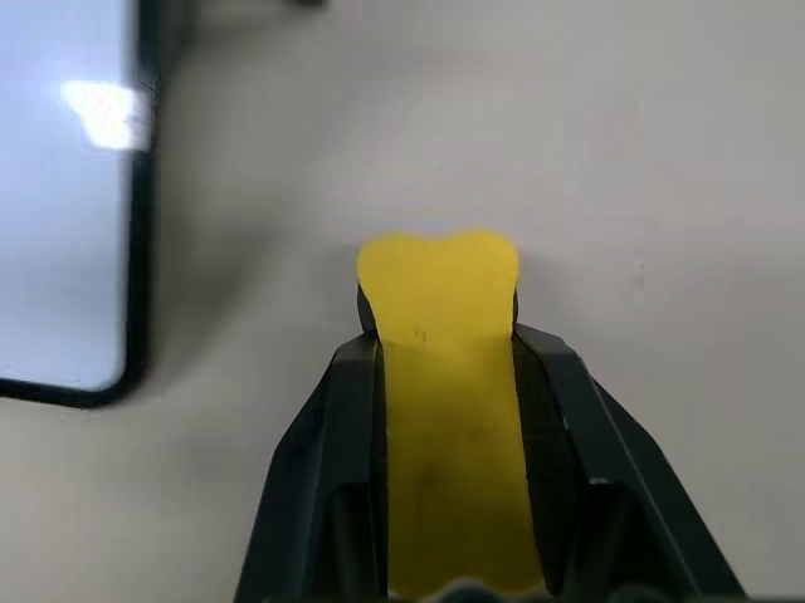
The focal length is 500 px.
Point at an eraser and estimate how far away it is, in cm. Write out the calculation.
Pixel: (439, 415)
Edges: (436, 239), (461, 576)
Size in the image = sqrt((461 - 436)**2 + (576 - 239)**2) = 338 px
Physical size ~ 6.1 cm
Distance = focal length * physical size / size in the image = 500 * 6.1 / 338 = 9.0 cm
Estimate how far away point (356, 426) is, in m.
0.066
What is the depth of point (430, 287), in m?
0.097
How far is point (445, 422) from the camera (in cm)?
8.6
